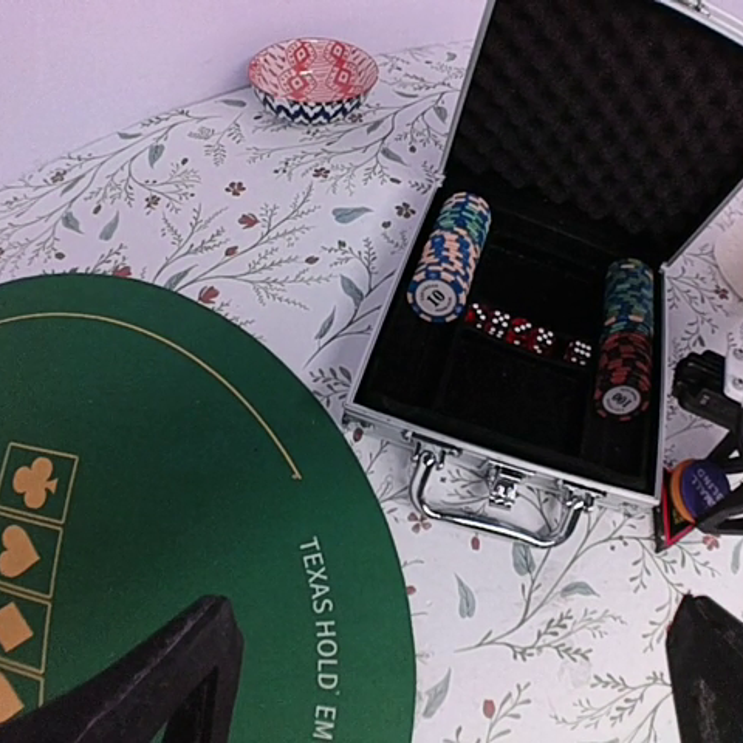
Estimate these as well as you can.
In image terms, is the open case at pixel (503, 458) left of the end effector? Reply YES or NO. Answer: NO.
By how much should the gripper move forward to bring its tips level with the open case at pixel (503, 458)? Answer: 18.4 cm.
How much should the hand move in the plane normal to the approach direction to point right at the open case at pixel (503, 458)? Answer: Right 2.9 cm and down 9.0 cm.
